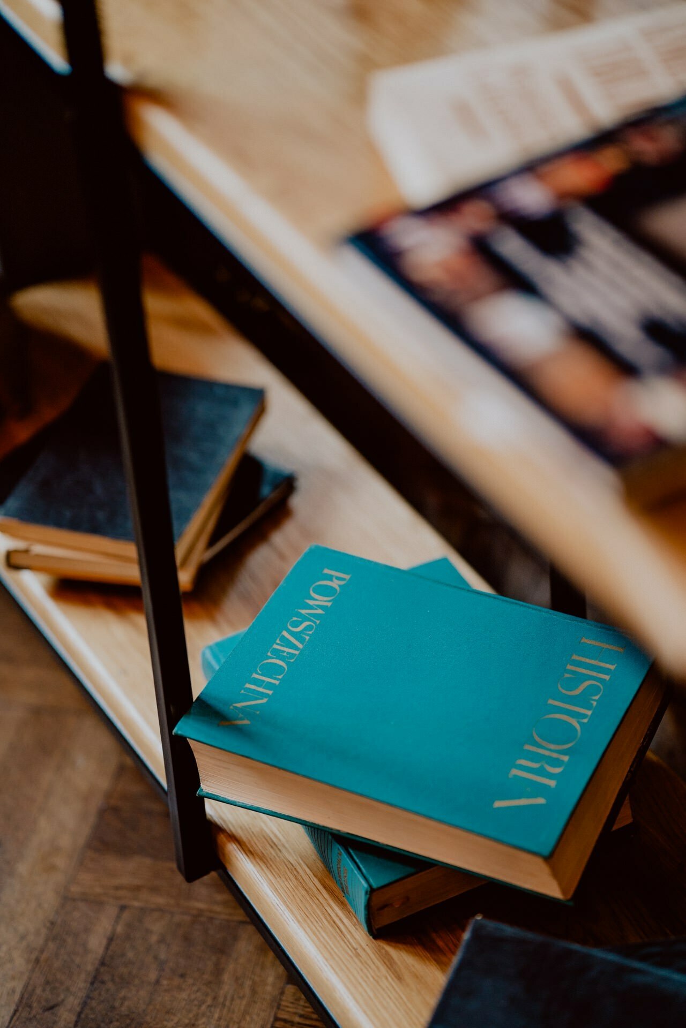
Need to know how long the turquoise book at (x=427, y=719) is before moving on. (in inches) No need to be exact. Just the number. -> 9
Estimate depth: the turquoise book at (x=427, y=719). (in inches) No need to be exact. Just the number. -> 27
